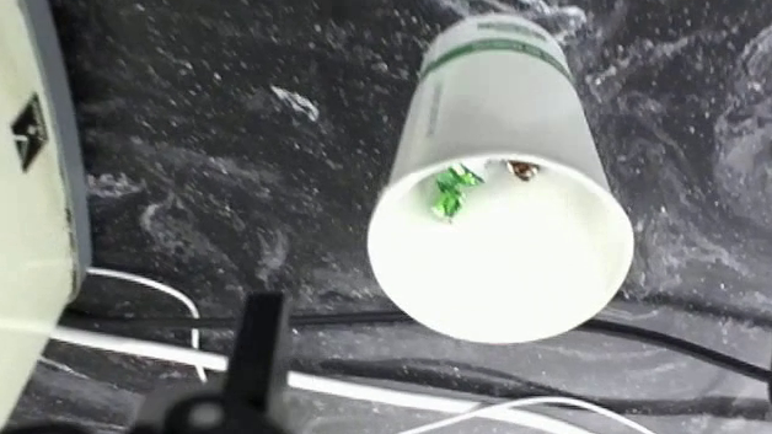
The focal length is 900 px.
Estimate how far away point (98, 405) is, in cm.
57.7
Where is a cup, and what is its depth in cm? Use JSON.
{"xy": [496, 108], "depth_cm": 30.3}
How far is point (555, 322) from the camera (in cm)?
32.4
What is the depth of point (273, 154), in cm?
42.4
